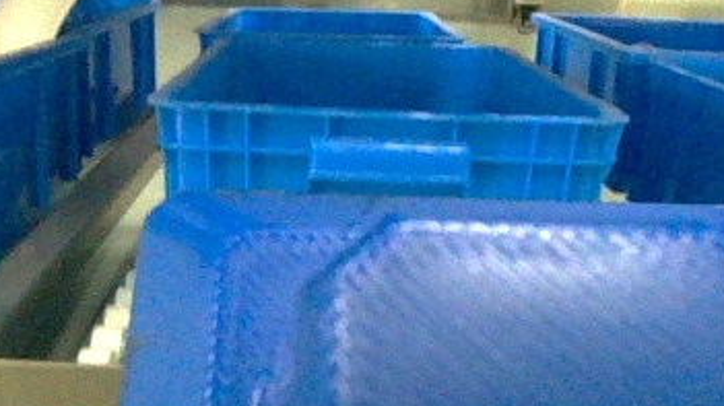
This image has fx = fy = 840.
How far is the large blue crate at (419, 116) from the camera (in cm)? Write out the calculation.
Real size ≈ 30.0 cm
Edges: (157, 111), (623, 121)
Apparent size = sqrt((623 - 157)^2 + (121 - 111)^2) = 466 px
Depth = focal length * real size / apparent size = 840 * 30.0 / 466 = 54.1 cm
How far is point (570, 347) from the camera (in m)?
0.067
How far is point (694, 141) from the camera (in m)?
0.784
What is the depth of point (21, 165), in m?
0.744
